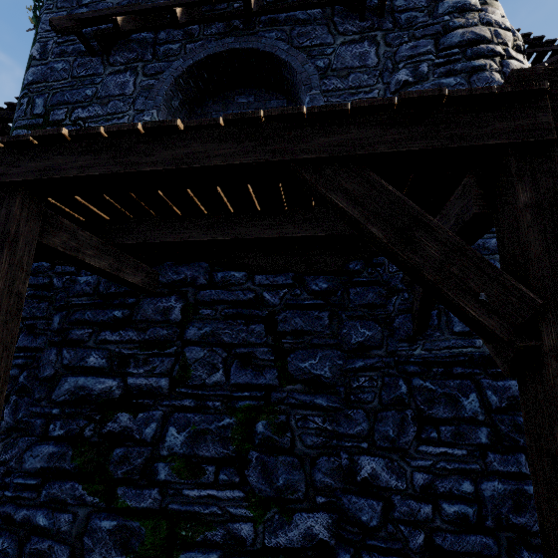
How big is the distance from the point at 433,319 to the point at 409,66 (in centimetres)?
447

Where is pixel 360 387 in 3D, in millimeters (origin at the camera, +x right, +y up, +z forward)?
(1030, -1385, 3986)

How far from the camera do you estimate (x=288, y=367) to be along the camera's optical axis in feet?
13.8

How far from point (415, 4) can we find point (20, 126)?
814 centimetres

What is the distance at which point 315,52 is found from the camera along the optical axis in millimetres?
6171

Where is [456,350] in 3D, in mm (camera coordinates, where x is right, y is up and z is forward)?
(2040, -830, 3623)

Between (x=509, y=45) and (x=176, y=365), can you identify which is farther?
(x=509, y=45)

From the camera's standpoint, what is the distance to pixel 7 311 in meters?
2.47

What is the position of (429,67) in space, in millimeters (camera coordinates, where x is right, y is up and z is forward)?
(2529, 3525, 5517)

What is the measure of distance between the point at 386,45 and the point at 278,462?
23.2 ft

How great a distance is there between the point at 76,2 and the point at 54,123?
3.24 metres

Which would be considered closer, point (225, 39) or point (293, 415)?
point (293, 415)

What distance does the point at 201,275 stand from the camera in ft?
16.1

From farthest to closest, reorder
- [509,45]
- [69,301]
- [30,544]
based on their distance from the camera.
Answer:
[509,45] > [69,301] > [30,544]

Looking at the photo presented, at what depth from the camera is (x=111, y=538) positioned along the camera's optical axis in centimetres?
348

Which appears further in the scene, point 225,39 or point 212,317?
point 225,39

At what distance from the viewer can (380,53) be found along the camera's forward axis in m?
5.94

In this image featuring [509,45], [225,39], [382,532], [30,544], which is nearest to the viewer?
[382,532]

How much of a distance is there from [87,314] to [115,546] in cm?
300

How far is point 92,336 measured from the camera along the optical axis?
471 cm

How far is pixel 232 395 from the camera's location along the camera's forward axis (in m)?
4.10

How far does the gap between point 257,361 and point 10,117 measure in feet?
42.9

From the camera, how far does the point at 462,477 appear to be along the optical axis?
131 inches
